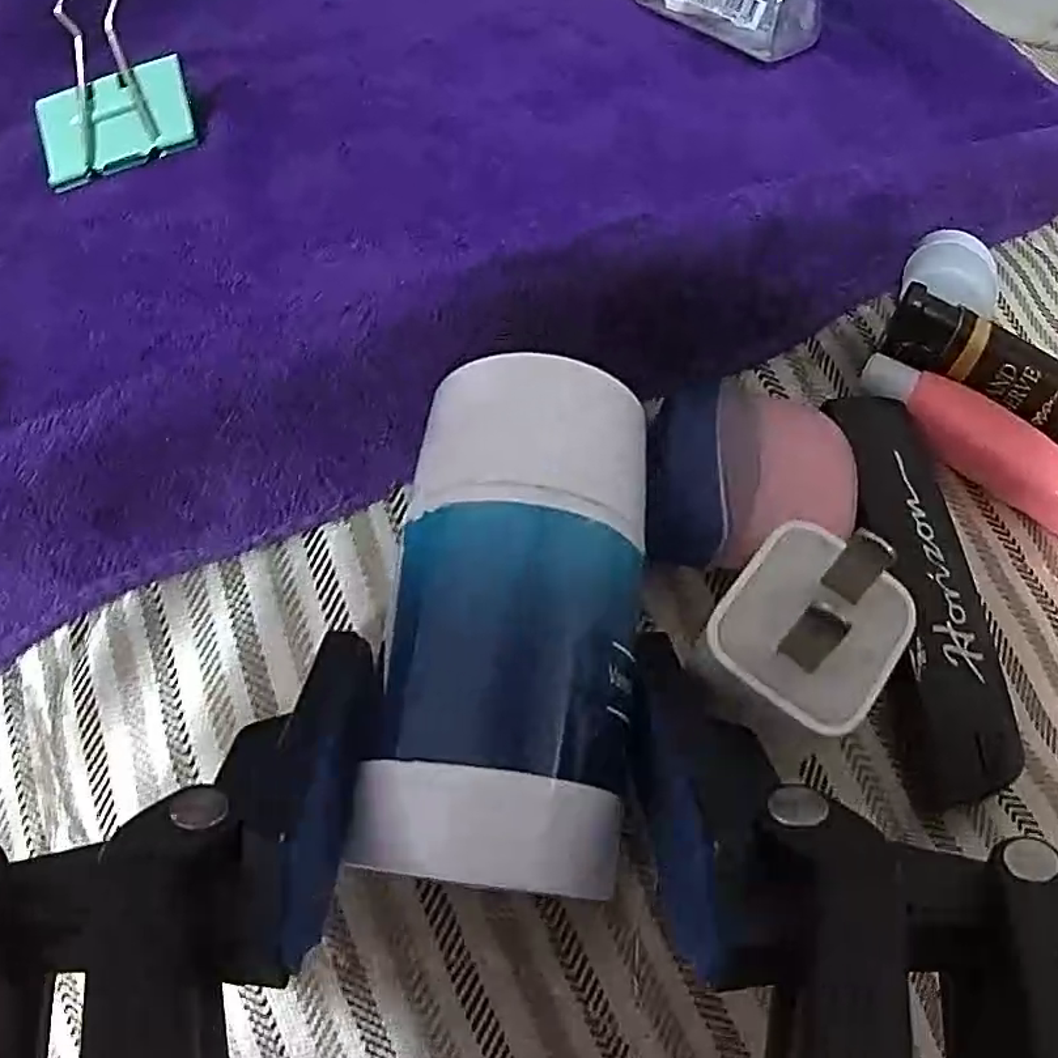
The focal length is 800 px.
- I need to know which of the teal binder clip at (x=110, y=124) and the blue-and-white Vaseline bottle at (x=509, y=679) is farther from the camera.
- the teal binder clip
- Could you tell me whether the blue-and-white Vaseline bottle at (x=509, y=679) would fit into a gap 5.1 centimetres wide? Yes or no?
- yes
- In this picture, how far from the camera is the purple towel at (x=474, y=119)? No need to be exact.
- 20 centimetres
